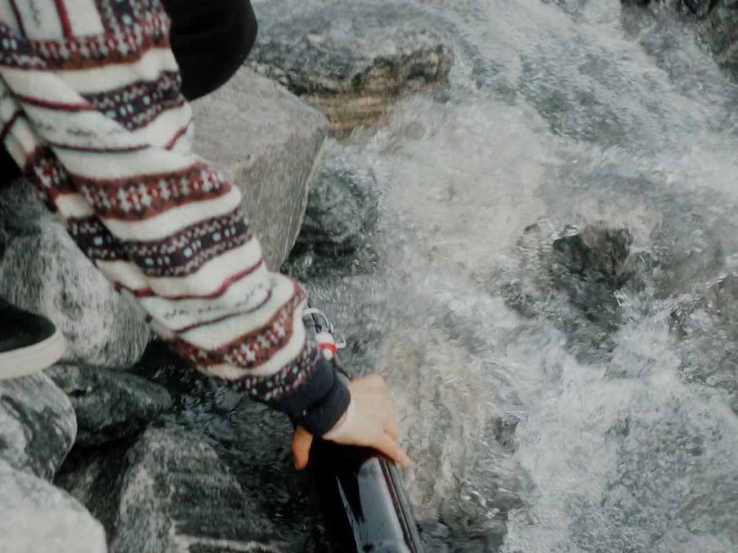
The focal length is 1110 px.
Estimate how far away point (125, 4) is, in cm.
95.7
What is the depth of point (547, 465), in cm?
157.2
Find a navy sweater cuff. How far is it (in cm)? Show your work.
Position in the image: (325, 401)
Opposite edges: (314, 435), (332, 366)
Span in the image = √((332 - 314)² + (435 - 366)²) = 71 px
Actual span ≈ 7.5 cm
Depth = focal length · actual span / span in the image = 1110 · 7.5 / 71 = 117.3 cm
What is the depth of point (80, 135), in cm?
96.7
